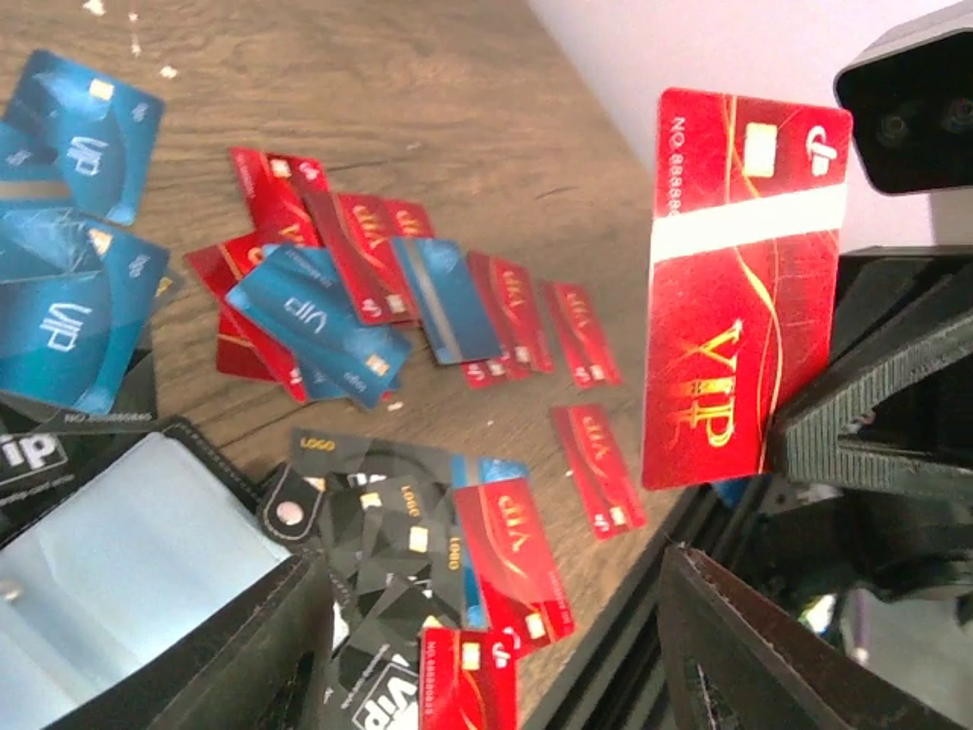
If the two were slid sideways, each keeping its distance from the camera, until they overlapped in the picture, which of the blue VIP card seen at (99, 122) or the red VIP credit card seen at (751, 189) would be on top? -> the red VIP credit card
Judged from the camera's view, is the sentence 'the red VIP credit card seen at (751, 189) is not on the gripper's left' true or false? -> true
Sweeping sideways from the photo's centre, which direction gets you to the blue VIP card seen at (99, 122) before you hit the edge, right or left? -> left
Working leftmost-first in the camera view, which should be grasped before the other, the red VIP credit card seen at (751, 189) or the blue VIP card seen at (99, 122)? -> the blue VIP card
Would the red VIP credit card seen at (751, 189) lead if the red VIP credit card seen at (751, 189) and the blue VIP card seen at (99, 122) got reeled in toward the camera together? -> yes
